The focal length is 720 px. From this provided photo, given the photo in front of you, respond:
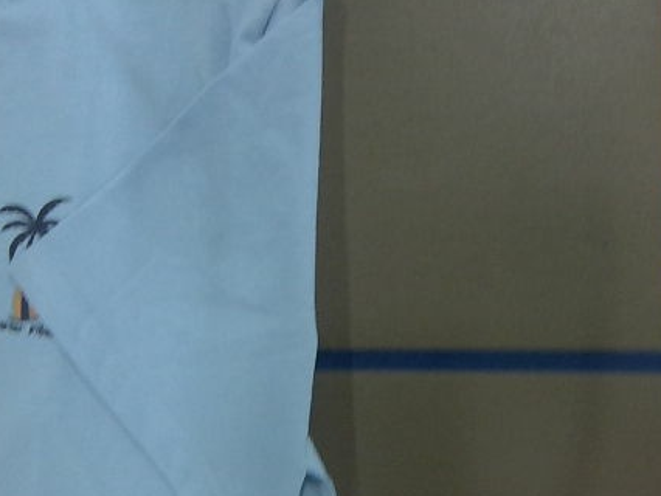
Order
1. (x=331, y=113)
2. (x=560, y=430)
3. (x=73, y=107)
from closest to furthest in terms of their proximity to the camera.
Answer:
(x=560, y=430)
(x=331, y=113)
(x=73, y=107)

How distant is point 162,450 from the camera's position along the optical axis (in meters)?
0.335

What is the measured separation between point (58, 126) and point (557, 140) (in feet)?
0.800

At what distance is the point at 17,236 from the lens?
363mm

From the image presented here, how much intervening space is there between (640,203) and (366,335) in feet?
0.442

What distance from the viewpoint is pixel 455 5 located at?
339 mm

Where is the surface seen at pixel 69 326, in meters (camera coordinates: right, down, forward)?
(-0.126, 0.038, 0.351)

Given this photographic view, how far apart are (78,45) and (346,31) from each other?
13.7 centimetres

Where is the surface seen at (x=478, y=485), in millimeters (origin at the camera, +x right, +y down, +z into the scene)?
(65, 104, 310)

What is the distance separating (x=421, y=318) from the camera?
0.323 meters

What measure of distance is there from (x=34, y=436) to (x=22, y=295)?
0.069 metres

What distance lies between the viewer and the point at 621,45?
0.323m

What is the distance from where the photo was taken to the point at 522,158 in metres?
0.325

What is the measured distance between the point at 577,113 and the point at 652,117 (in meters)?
0.032

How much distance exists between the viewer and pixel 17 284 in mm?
359

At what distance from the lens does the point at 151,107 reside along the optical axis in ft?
1.178

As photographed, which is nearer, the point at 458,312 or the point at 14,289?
the point at 458,312

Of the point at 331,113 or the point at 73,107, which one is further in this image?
the point at 73,107

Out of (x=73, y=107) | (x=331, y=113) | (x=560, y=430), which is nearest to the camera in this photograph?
(x=560, y=430)

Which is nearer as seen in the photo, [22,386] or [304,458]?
[304,458]

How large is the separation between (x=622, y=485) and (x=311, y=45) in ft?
0.803

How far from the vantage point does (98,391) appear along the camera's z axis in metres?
0.344

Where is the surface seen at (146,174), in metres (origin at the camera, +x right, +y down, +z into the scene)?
(-0.090, -0.036, 0.355)
